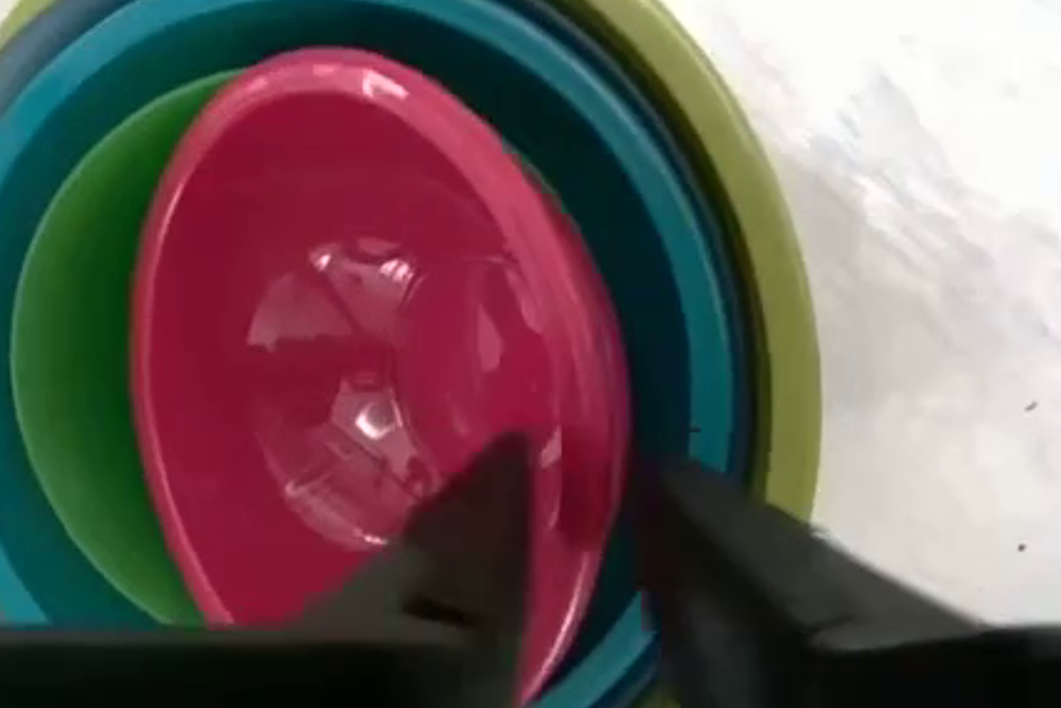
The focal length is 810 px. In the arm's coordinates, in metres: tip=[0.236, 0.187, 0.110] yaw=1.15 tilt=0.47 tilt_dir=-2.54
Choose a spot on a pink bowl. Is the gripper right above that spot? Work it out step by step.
Pink bowl: pixel (356, 349)
Spot straight below the gripper: (585, 464)
Gap right in the picture ≈ -0.045 m
Gap up in the picture ≈ 0.010 m
Picture right, in the arm's axes = (cos(yaw), sin(yaw)) = (cos(1.15), sin(1.15)) = (0.408, 0.913)
Picture up, in the arm's axes = (-sin(yaw), cos(yaw)) = (-0.913, 0.408)
Move = gap right × picture right + gap up × picture up = -0.045 × (0.408, 0.913) + 0.010 × (-0.913, 0.408) = (-0.027, -0.037) m
Target = tip + move = (0.236, 0.187) + (-0.027, -0.037) = (0.209, 0.150) m
Length of the move = √((-0.027)² + (-0.037)²) = 0.046 m
Lined up (within 0.02 m)? 0.046 ≥ 0.02, so no
